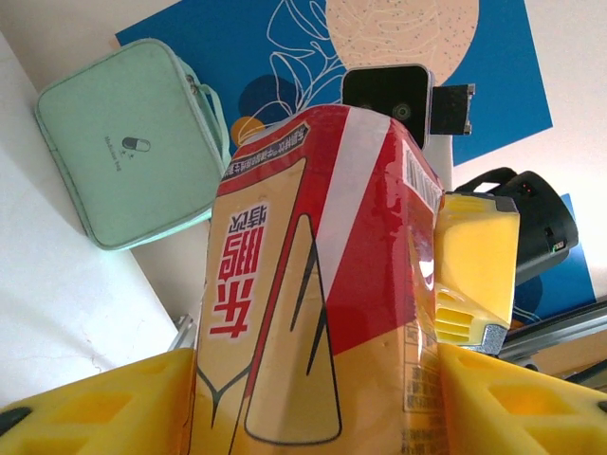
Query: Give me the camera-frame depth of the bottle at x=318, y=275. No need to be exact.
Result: 7 centimeters.
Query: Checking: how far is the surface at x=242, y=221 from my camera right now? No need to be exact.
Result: 8 centimeters.
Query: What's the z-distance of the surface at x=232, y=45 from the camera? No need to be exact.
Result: 60 centimeters.
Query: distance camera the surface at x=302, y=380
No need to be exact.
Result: 6 centimeters.
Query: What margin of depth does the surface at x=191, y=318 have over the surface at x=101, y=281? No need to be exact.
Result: 20 centimeters.
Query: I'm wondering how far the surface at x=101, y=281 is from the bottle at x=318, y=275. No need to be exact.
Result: 56 centimeters.
